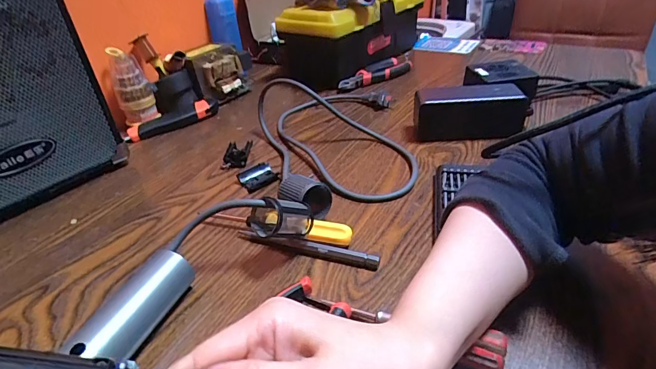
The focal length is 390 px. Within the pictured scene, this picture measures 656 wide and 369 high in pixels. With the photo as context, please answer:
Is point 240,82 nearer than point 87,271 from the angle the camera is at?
No

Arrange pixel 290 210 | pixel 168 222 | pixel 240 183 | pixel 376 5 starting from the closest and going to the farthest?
pixel 290 210
pixel 168 222
pixel 240 183
pixel 376 5

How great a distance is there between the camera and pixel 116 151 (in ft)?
1.604

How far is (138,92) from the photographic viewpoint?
0.566 meters

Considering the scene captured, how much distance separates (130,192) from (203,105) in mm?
201

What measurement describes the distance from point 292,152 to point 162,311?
260 mm

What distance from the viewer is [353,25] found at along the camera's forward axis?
610 millimetres

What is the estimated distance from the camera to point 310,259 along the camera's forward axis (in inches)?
13.63

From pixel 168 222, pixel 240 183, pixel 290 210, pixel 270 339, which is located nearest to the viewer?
pixel 270 339

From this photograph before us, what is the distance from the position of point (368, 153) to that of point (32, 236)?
1.230 ft

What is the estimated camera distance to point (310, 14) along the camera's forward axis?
23.76 inches

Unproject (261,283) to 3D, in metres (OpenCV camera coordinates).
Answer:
(-0.056, 0.083, 0.328)

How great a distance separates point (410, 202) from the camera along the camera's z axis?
1.320 feet

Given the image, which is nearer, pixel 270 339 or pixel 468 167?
pixel 270 339

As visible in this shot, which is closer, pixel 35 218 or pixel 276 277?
pixel 276 277

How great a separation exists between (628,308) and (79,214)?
50.9cm

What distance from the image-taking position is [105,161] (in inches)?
18.89

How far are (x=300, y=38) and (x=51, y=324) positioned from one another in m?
0.521

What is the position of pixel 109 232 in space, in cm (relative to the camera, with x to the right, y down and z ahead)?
(-22.4, 4.9, 39.6)

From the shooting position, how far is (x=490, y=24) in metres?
1.360

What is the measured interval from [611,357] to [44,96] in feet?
1.810

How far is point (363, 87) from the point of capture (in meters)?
0.657

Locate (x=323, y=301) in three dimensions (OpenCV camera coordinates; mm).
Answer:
(-3, 90, 301)
